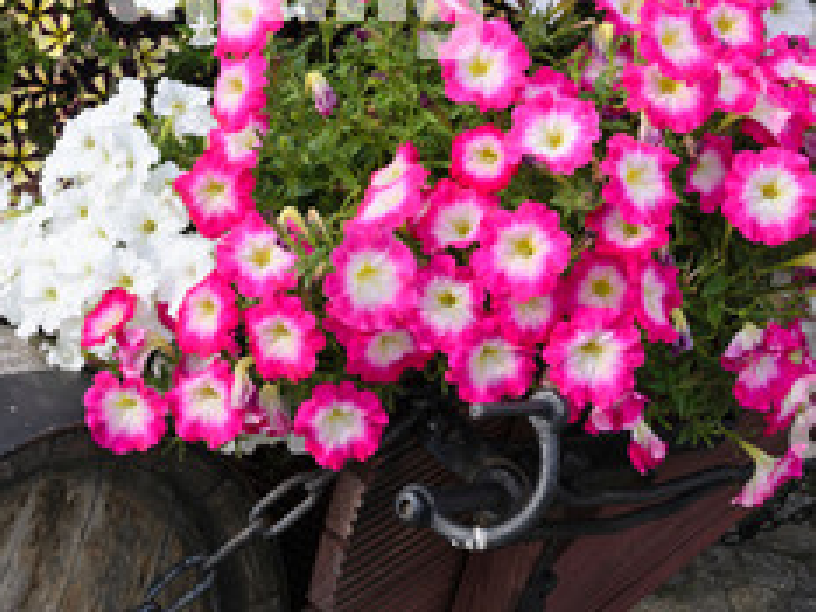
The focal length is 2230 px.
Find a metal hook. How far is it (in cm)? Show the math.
Pixel: (523, 512)
Edge pixels: (443, 536), (565, 414)
Size in the image = √((565 − 443)² + (536 − 414)²) = 173 px
Actual size ≈ 9.5 cm
Depth = focal length × actual size ÷ size in the image = 2230 × 9.5 ÷ 173 = 122.5 cm
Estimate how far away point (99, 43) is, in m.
1.563
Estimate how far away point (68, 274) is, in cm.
134.2
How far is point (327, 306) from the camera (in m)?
1.289
